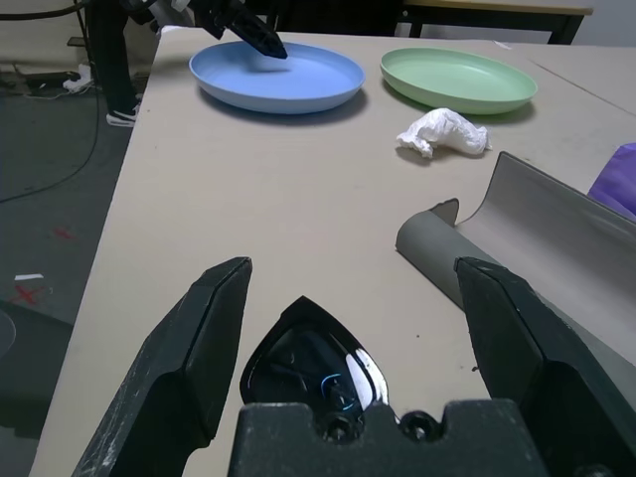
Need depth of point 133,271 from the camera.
21.4 centimetres
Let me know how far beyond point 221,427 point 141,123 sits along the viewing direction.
18.8 centimetres
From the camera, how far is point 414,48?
54.7 centimetres
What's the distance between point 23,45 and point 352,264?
287.1 centimetres
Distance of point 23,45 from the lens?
224.3 centimetres
